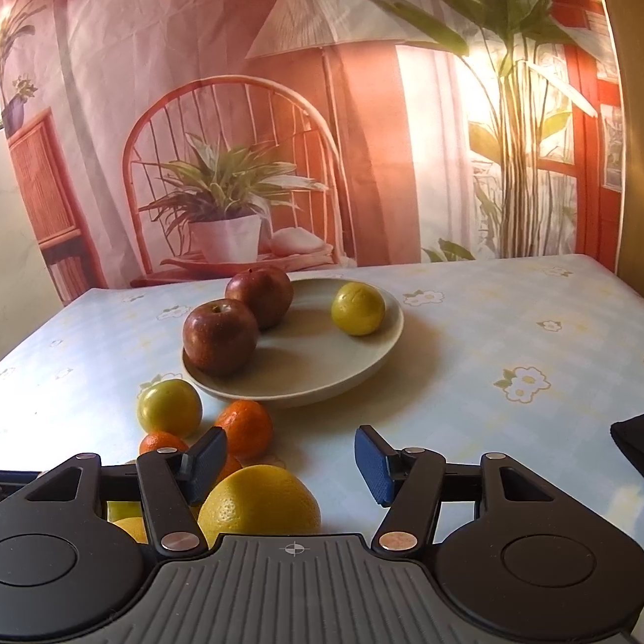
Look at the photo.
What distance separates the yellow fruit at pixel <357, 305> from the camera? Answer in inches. 12.2 in
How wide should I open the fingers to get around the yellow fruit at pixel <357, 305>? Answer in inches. 1.8 in
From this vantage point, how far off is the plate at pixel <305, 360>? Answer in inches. 12.5 in
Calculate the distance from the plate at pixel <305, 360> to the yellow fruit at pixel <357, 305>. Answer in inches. 2.6 in
